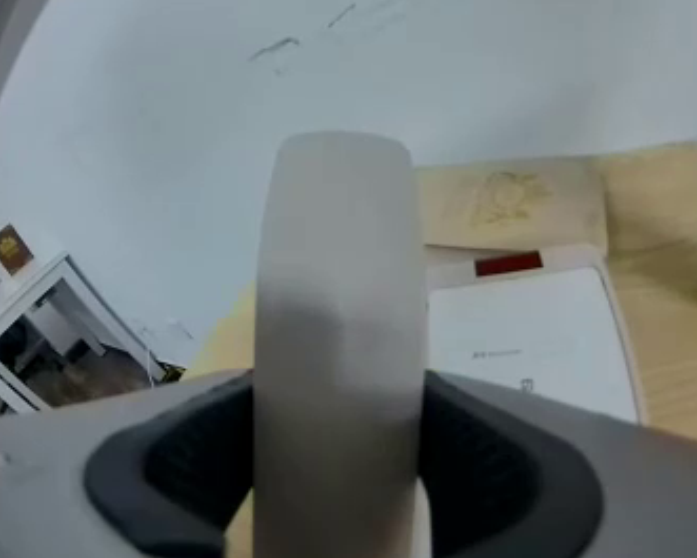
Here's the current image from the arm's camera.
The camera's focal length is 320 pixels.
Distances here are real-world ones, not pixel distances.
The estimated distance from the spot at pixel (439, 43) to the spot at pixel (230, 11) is 11.3 inches.
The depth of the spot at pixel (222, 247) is 26.1 inches.
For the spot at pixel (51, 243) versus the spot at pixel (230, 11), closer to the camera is the spot at pixel (230, 11).
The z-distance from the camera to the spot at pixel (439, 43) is 11.6 inches.
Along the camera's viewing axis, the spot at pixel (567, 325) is 6.0 inches out.
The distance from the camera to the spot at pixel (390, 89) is 13.8 inches.
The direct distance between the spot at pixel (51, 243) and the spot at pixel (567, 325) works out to 62.5 inches.
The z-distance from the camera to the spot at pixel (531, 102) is 12.2 inches.
